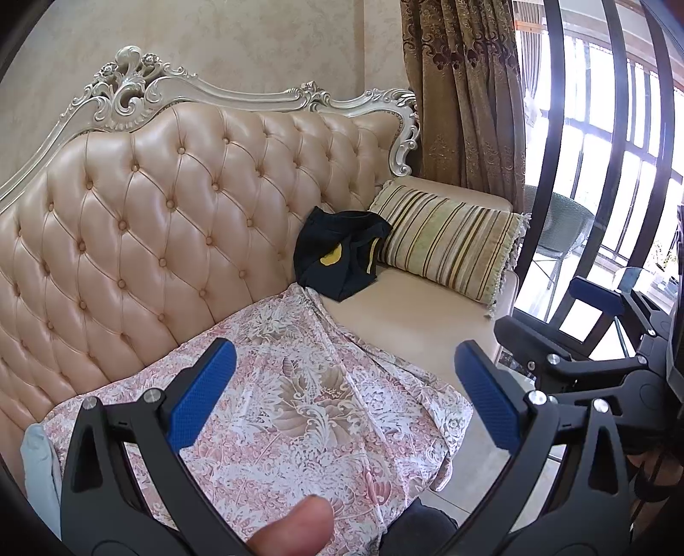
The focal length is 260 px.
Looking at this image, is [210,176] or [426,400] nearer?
[426,400]

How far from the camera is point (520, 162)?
2.333 ft

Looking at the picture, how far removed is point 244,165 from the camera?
0.622m

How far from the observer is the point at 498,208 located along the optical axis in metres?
0.722

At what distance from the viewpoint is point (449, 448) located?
1.148 ft

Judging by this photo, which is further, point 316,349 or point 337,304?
point 337,304

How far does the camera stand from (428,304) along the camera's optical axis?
64.1 cm

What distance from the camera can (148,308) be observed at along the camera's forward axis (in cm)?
51.9

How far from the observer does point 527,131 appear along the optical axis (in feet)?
2.213

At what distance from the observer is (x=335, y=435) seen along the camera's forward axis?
36.7cm

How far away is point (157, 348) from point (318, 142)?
778mm

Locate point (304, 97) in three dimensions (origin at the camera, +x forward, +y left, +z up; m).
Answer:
(0.835, 0.148, 0.651)

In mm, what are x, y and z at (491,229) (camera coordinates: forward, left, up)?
(644, -410, 113)

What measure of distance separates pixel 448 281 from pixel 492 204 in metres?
0.329

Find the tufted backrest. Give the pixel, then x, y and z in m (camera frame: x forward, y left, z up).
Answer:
(171, 214), at (0.516, 0.403, 0.132)

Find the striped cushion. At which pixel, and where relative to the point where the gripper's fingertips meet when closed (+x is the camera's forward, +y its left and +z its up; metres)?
[449, 244], offset (0.542, -0.287, 0.106)

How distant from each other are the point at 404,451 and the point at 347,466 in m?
0.094

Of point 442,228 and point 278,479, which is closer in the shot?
point 278,479

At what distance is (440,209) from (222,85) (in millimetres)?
801
